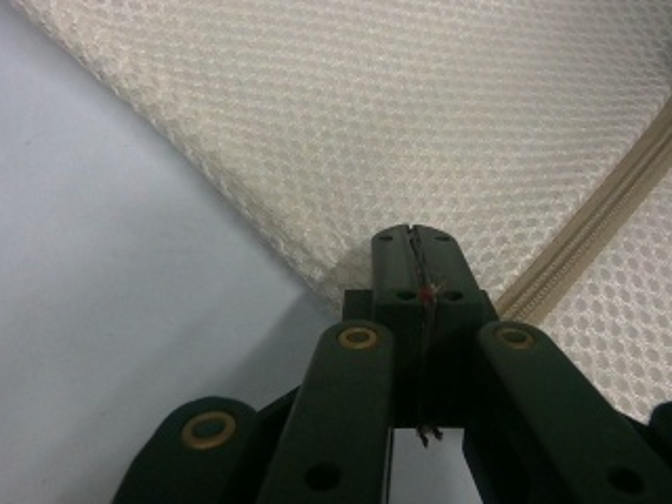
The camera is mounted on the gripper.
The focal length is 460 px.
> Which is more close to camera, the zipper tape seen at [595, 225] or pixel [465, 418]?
Pixel [465, 418]
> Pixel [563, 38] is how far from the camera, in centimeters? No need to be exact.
14 cm
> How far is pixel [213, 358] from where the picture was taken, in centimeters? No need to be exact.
11 cm
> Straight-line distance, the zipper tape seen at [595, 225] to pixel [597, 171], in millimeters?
16 mm
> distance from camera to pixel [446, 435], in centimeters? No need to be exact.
10 cm
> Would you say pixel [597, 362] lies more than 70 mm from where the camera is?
Yep
